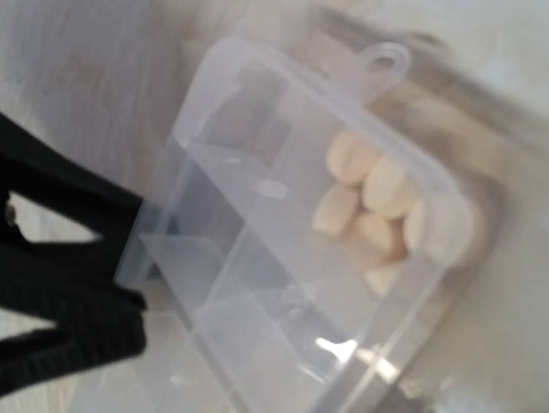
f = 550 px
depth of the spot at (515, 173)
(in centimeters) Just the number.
8.2
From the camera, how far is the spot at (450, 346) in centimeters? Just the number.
8.7
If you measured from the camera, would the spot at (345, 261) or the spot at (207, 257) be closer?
spot at (345, 261)
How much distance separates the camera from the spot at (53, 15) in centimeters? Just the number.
26.7
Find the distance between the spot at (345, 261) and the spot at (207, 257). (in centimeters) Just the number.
4.2
